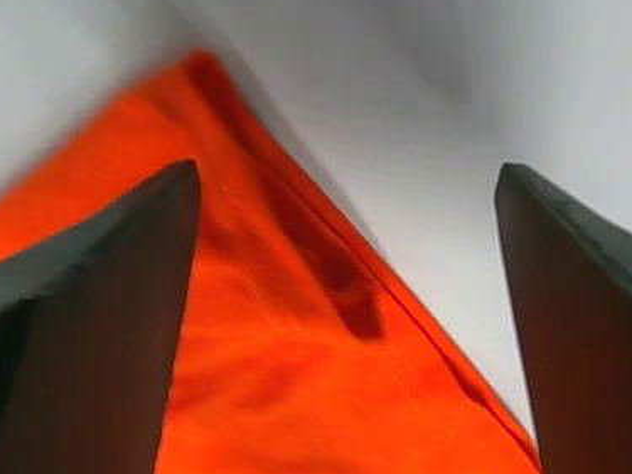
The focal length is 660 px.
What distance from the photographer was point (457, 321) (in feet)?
0.60

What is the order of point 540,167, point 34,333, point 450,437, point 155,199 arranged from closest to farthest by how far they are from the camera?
1. point 34,333
2. point 155,199
3. point 540,167
4. point 450,437

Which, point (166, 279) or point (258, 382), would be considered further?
point (258, 382)

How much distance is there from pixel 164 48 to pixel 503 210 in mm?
85

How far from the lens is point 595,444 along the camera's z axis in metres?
0.09

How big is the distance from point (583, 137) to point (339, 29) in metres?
0.06

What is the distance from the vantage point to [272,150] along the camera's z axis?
0.533ft

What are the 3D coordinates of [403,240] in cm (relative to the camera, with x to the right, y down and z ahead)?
(2.3, 0.1, 17.1)

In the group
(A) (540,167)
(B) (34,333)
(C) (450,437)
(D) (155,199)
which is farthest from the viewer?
(C) (450,437)

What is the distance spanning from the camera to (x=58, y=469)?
0.09 meters

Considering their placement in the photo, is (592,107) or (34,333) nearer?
(34,333)

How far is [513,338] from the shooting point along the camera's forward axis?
0.602 ft

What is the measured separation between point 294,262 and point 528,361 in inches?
2.96

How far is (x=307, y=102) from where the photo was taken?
0.15 metres

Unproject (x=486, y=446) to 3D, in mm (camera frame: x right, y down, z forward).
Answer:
(54, 66, 211)

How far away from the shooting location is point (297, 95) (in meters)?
0.15

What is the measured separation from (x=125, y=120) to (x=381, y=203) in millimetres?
67

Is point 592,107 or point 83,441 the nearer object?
point 83,441

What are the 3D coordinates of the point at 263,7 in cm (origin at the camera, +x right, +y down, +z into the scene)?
(-1.2, -5.1, 14.3)

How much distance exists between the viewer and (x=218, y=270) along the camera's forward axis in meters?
0.18

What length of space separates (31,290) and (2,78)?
0.341ft

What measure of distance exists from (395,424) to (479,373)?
3.5 cm

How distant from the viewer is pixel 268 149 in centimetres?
16.2
